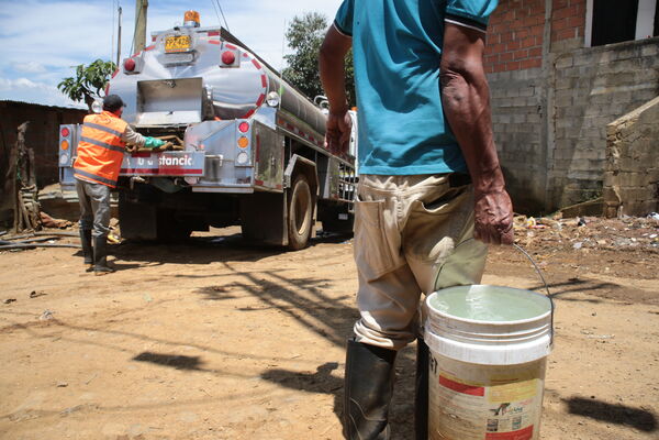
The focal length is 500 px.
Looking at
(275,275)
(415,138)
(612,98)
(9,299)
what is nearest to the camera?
(415,138)

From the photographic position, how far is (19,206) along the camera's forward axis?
27.1 ft

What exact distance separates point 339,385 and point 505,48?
10.0 m

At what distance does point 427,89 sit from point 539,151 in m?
9.73

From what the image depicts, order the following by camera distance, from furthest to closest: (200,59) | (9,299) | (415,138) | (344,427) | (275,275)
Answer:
(200,59) → (275,275) → (9,299) → (344,427) → (415,138)

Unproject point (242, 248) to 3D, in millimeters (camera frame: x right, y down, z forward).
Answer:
(-1214, 390, 6969)

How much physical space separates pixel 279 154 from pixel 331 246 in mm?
2124

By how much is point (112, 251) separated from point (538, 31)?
8.97 metres

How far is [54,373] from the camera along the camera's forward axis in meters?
2.51

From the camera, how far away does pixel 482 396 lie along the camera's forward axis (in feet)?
4.44

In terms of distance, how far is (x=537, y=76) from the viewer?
10.2 metres

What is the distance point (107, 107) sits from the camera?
5117 mm

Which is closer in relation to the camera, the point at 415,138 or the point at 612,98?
the point at 415,138

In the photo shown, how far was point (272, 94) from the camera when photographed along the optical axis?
573cm

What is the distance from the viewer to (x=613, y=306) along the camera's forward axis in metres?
3.86

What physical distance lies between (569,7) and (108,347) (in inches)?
402

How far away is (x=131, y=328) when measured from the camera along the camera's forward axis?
127 inches

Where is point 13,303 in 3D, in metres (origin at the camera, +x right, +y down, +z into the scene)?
(-2.44, 0.64, 3.88)

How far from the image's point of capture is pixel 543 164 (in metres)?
10.3

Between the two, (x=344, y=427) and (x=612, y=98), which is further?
(x=612, y=98)

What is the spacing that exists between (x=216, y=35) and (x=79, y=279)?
3110 millimetres

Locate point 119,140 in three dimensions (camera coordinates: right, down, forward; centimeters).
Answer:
(-213, -80, 506)
